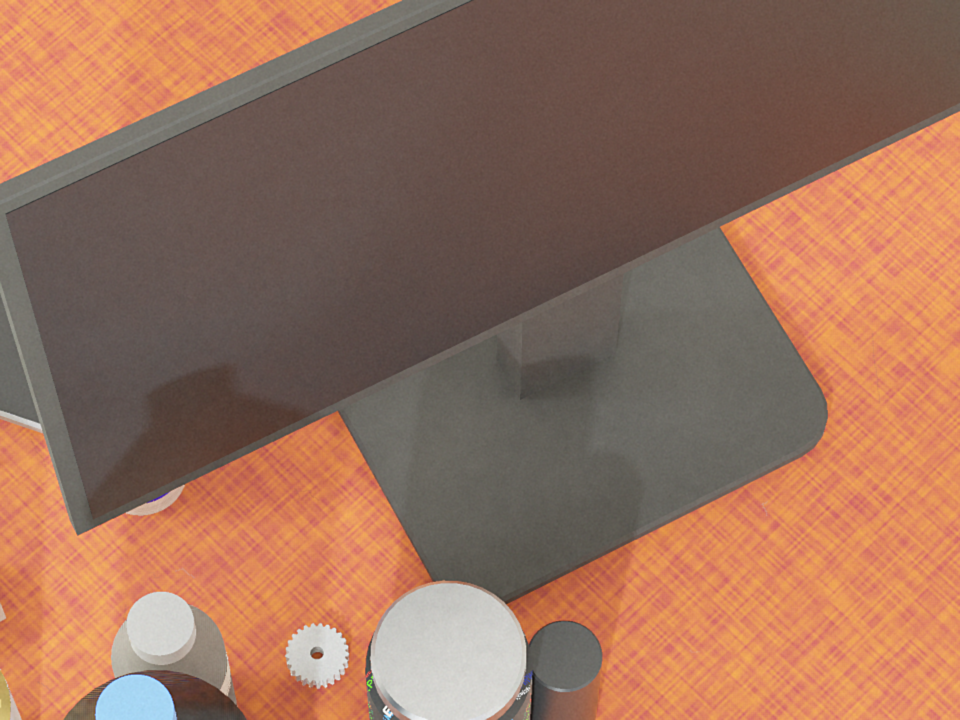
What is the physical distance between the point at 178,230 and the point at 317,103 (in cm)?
8.0

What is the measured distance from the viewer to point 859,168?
1.713 metres

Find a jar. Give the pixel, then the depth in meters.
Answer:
(448, 657), 1.459 meters

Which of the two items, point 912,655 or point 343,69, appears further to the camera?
point 912,655

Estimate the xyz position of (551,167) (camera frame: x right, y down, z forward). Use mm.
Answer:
(31, -83, 1406)

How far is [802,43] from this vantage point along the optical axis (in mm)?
1425

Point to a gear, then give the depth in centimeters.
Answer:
(322, 666), 159.1 centimeters

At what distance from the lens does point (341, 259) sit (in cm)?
138.0

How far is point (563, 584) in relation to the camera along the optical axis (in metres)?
1.617

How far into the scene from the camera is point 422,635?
1463 millimetres

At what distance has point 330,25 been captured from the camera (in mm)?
1748

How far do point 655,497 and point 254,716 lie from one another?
0.739ft

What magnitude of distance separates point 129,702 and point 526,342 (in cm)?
38.4

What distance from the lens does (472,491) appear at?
1.627 meters

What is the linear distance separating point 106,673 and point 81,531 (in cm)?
13.1

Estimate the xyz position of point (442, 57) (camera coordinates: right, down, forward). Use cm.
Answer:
(-1.5, -11.7, 127.1)

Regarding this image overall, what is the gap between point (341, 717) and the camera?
158.9cm

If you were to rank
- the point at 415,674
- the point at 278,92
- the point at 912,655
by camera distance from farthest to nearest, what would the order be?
1. the point at 912,655
2. the point at 415,674
3. the point at 278,92

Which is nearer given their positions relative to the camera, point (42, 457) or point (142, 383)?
point (142, 383)
